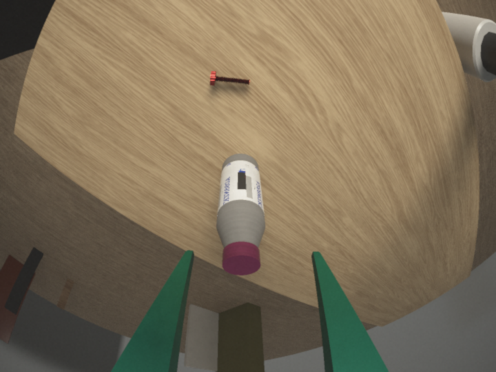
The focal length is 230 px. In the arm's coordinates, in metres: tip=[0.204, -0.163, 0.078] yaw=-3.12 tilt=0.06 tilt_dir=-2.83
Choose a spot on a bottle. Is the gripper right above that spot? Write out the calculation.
Bottle: at (240, 215)
Going straight down, the gripper lands at: (246, 131)
Offset right in the image ~ -0.008 m
Offset up in the image ~ -0.029 m
Image right, in the arm's axes = (cos(yaw), sin(yaw)) = (cos(-3.12), sin(-3.12)) = (-1.000, -0.022)
Image up, in the arm's axes = (-sin(yaw), cos(yaw)) = (0.022, -1.000)
Move = offset right * image right + offset up * image up = -0.008 * (-1.000, -0.022) + (-0.029) * (0.022, -1.000) = (0.007, 0.029) m
Target = tip + move = (0.204, -0.163) + (0.007, 0.029) = (0.211, -0.134) m
Distance to move = sqrt(0.007**2 + 0.029**2) = 0.030 m
Lined up (within 0.02 m)? 0.030 >= 0.02, so no
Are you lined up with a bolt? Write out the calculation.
Bolt: at (226, 79)
Going straight down, the gripper lands at: (246, 131)
Offset right in the image ~ -0.019 m
Offset up in the image ~ 0.060 m
Image right, in the arm's axes = (cos(yaw), sin(yaw)) = (cos(-3.12), sin(-3.12)) = (-1.000, -0.022)
Image up, in the arm's axes = (-sin(yaw), cos(yaw)) = (0.022, -1.000)
Move = offset right * image right + offset up * image up = -0.019 * (-1.000, -0.022) + 0.060 * (0.022, -1.000) = (0.020, -0.060) m
Target = tip + move = (0.204, -0.163) + (0.020, -0.060) = (0.224, -0.223) m
Distance to move = sqrt(0.020**2 + (-0.060)**2) = 0.063 m
Lined up (within 0.02 m)? 0.063 >= 0.02, so no
